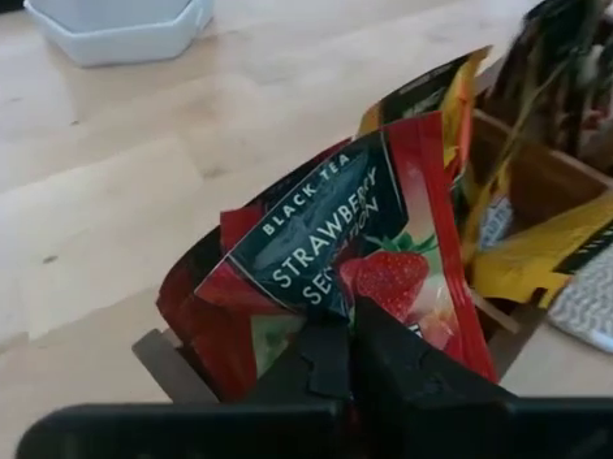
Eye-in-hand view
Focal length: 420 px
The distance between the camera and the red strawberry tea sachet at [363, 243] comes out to 0.10 meters.
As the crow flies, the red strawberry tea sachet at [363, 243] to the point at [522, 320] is 0.07 meters.
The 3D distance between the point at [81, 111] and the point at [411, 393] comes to 0.27 meters.
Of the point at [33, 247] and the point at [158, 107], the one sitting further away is the point at [158, 107].
